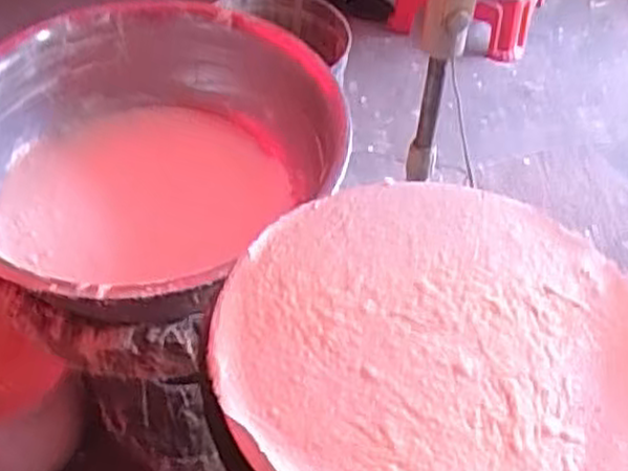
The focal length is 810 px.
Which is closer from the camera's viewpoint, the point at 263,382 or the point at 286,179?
the point at 263,382

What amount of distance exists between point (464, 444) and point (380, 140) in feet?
5.760

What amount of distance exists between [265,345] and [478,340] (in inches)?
7.11

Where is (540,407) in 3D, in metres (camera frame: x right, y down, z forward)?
(0.182, 0.139, 0.650)

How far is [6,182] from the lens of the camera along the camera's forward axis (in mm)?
1182

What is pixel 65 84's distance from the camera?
1.233 meters

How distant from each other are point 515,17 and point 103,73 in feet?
6.208

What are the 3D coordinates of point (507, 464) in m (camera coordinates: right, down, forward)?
(0.148, 0.175, 0.619)

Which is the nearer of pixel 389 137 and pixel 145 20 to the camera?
pixel 145 20

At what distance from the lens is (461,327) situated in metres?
0.693

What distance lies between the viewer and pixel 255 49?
1.175 metres

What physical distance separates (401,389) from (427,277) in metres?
0.122

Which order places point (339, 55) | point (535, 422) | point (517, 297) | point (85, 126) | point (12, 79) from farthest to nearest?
1. point (339, 55)
2. point (85, 126)
3. point (12, 79)
4. point (517, 297)
5. point (535, 422)

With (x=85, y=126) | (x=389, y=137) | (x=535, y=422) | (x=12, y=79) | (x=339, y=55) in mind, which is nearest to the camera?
(x=535, y=422)

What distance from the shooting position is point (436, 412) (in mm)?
640

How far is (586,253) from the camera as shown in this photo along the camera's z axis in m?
0.768

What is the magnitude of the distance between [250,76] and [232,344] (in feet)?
2.045

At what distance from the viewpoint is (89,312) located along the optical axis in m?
0.982

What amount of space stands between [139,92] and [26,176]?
20.9 cm

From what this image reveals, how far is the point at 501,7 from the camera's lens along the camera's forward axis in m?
2.632

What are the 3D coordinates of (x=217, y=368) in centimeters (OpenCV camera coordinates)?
(-7.7, 10.7, 65.7)

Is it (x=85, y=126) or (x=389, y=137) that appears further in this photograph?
(x=389, y=137)

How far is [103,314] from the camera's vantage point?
98.9cm
